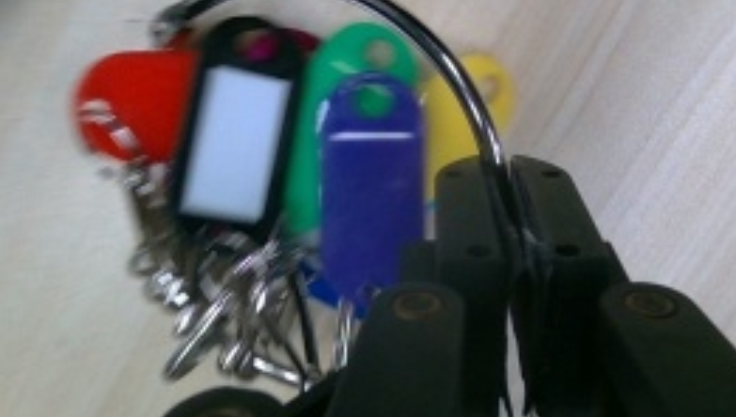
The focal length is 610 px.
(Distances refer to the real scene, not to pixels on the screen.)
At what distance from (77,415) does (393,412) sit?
13.3 cm

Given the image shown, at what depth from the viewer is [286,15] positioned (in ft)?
0.437

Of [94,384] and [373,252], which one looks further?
[94,384]

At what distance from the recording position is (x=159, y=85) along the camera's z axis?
0.119 m

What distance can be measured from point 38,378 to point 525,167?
5.07 inches

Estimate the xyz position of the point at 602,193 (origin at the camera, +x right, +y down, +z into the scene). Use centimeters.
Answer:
(5.8, -0.4, 14.6)

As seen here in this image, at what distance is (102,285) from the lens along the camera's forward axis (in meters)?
0.152

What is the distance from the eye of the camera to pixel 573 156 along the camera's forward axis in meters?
0.143

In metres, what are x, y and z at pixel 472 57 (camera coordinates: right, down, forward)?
(0.024, -0.034, 0.135)

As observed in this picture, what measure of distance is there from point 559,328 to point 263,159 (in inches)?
2.09

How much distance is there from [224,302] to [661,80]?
0.357 feet

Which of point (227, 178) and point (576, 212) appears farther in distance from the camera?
point (227, 178)

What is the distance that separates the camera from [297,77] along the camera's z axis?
0.330 feet

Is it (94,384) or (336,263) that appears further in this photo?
(94,384)

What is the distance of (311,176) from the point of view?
0.106 meters

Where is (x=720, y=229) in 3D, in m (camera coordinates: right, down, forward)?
(0.091, 0.006, 0.149)

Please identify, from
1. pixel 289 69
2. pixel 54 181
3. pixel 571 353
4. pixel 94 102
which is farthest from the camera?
pixel 54 181

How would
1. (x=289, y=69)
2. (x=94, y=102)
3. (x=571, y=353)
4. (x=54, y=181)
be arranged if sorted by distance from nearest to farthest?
(x=571, y=353) < (x=289, y=69) < (x=94, y=102) < (x=54, y=181)

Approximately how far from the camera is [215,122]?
114mm

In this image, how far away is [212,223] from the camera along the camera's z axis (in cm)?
10.7

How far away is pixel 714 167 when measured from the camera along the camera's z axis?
0.472 ft

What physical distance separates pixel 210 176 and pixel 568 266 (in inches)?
2.74

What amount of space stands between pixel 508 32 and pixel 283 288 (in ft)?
0.245
